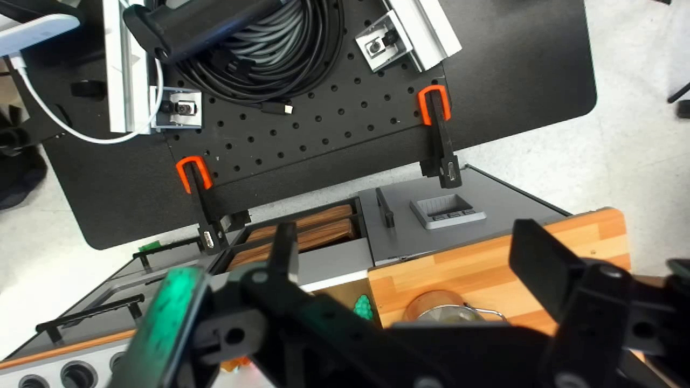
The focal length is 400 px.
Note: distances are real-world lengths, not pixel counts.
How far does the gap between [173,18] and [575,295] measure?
389 mm

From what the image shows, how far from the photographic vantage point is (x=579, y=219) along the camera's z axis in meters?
0.61

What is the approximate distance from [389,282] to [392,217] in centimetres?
18.2

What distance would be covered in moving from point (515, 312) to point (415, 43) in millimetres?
475

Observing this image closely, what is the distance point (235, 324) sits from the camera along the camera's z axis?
0.10m

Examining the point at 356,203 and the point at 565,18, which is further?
the point at 356,203

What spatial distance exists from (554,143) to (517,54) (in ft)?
2.74

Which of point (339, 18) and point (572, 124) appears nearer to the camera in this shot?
point (339, 18)

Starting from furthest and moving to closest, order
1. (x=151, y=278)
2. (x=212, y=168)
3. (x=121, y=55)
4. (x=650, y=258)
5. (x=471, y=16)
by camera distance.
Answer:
(x=650, y=258) > (x=151, y=278) > (x=212, y=168) > (x=471, y=16) > (x=121, y=55)

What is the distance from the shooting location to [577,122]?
1.13 m

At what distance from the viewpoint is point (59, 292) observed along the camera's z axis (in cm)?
128.5

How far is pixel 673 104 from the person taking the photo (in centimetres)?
110.9

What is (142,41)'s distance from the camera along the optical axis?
368 millimetres

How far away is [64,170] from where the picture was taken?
0.46 meters

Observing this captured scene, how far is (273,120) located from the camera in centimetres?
43.6

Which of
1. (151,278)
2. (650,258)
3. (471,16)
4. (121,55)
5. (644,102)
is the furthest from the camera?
(650,258)

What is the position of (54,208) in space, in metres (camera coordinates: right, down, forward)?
(-0.888, 0.041, 1.207)

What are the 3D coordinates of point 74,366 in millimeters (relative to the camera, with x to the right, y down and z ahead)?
(-456, 287, 665)

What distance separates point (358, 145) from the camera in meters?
0.44

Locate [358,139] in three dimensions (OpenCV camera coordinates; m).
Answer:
(0.015, -0.063, 0.440)

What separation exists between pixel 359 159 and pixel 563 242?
38.3cm

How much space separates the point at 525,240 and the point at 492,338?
0.227 feet

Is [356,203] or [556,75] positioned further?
[356,203]
